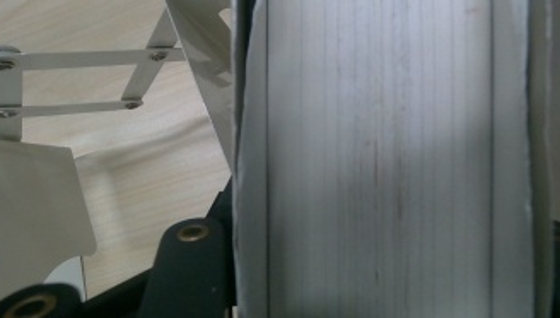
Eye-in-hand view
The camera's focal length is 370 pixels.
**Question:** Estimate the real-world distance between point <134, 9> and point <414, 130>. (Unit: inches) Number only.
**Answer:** 11.4

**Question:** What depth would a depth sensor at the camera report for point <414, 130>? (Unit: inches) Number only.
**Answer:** 2.3

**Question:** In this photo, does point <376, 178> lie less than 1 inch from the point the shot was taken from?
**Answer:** no

